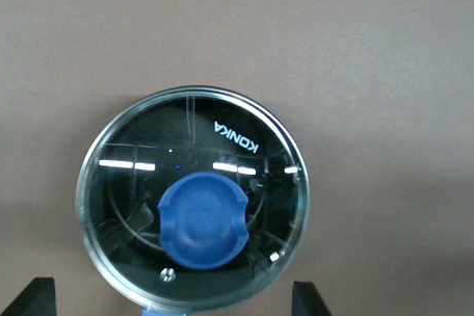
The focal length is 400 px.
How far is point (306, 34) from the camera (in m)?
0.380
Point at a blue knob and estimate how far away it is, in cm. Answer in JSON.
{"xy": [201, 221], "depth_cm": 25.3}
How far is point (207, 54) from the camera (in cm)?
37.2
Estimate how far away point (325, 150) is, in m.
0.395
